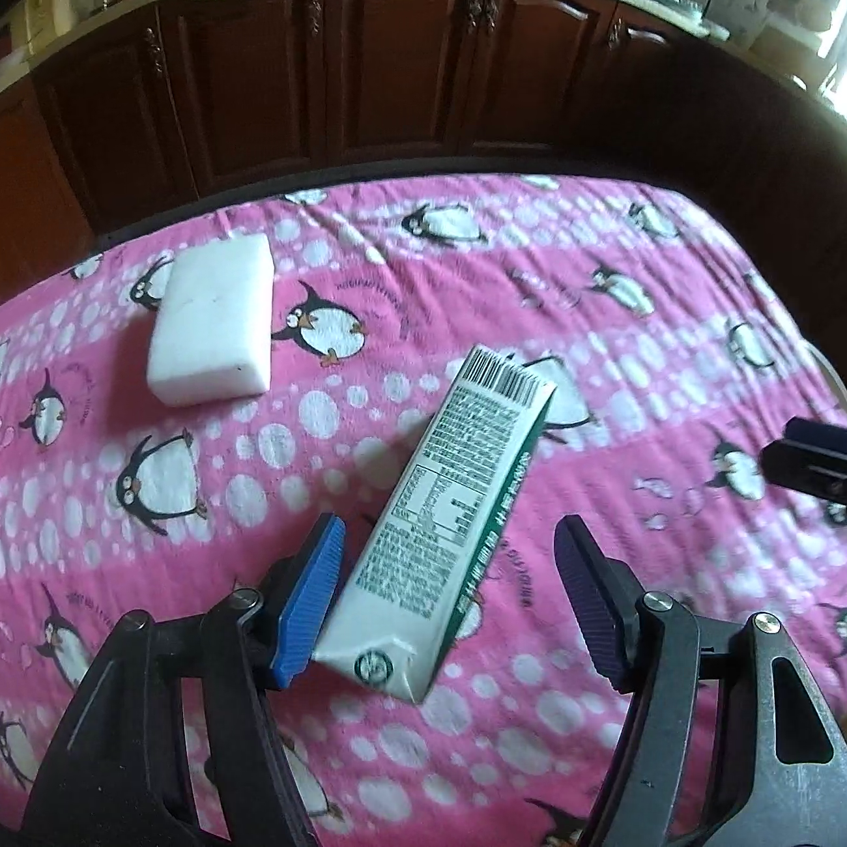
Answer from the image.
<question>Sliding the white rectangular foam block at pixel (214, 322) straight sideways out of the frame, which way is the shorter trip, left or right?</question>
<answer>left</answer>
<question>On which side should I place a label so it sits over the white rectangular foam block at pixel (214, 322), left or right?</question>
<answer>left</answer>
